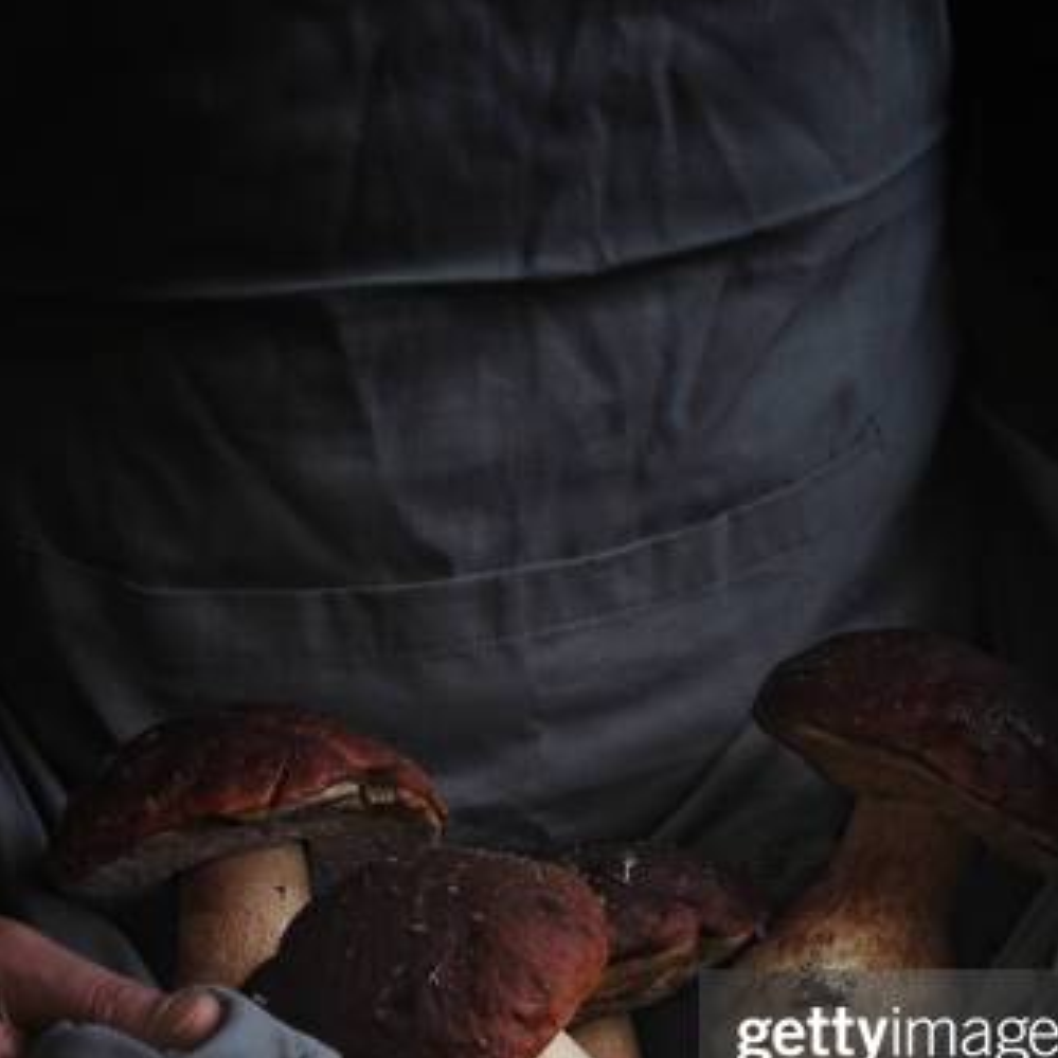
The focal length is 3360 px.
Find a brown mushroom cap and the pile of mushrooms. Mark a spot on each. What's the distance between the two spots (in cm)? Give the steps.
Brown mushroom cap: at (239, 799), depth ≈ 119.7 cm
Pile of mushrooms: at (570, 935), depth ≈ 118.0 cm
Offset across the image ≈ 12.8 cm
Depth offset = 119.7 − 118.0 = 1.7 cm
Distance = √(offset across the image² + depth offset²) = √(12.8² + 1.7²) = 12.9 cm
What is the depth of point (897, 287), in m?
1.409
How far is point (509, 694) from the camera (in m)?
1.319
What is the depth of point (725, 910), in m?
1.255
